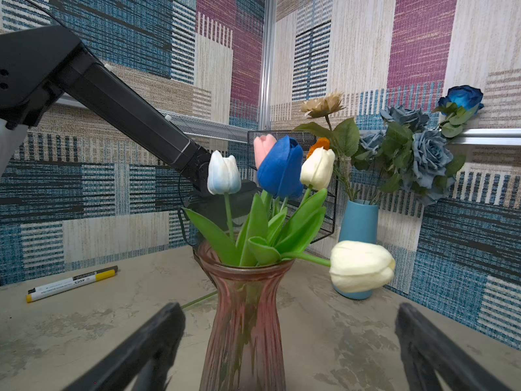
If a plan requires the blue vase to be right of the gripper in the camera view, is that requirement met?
Yes
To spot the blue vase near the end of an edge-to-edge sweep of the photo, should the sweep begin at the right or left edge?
Left
